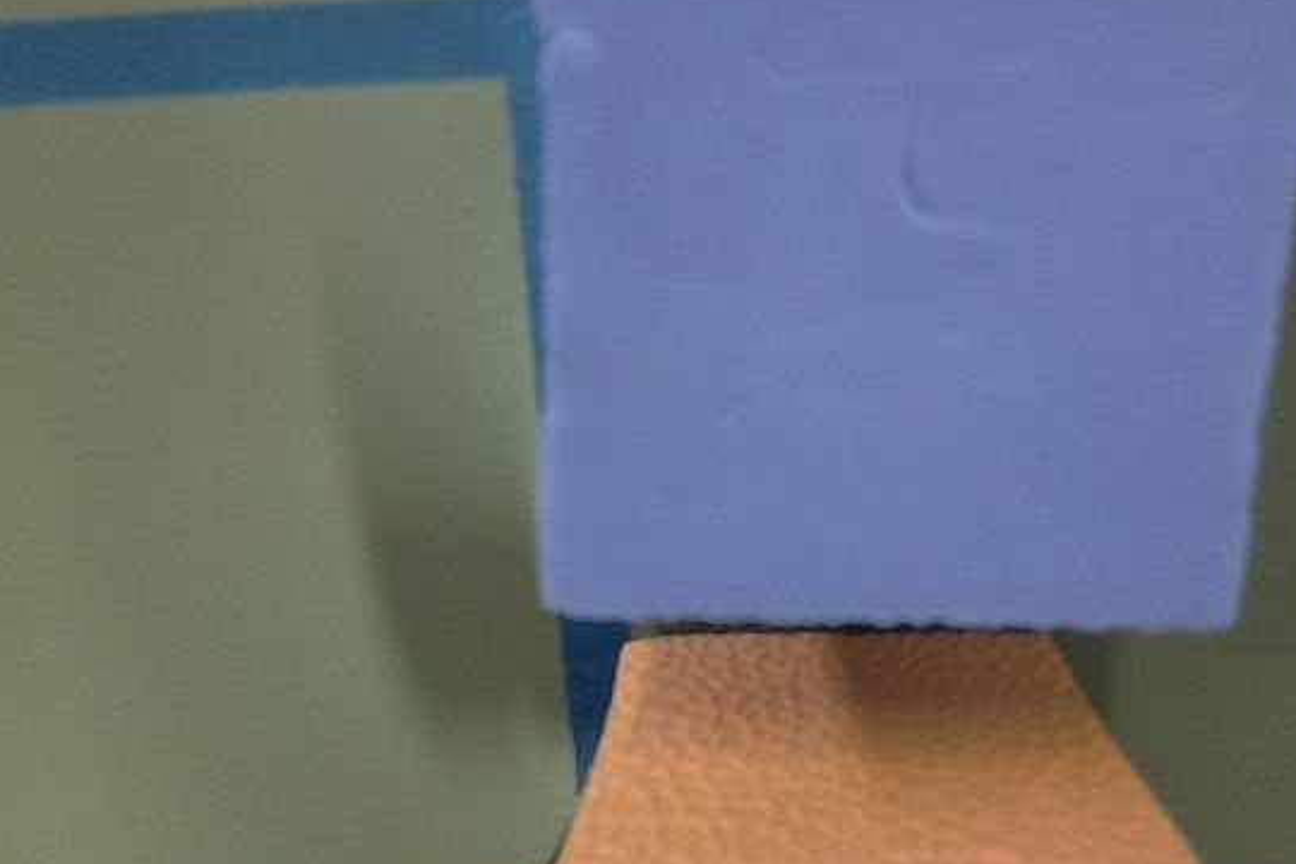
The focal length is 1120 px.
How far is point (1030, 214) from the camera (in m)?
0.085
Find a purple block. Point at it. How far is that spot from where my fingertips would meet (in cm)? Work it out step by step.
Where the fingertips would meet: at (846, 811), depth ≈ 15.9 cm
Purple block: at (920, 243), depth ≈ 8.6 cm
Forward = object depth − fingertip depth = 8.6 − 15.9 = -7.3 cm
Right of the fingertips ≈ 0.0 cm
Down from the fingertips ≈ -6.1 cm
Straight-line distance = √(forward² + right² + down²) = √((-7.3)² + 0.0² + (-6.1)²) = 9.5 cm
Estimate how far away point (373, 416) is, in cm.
15.4
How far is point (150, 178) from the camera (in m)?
0.147
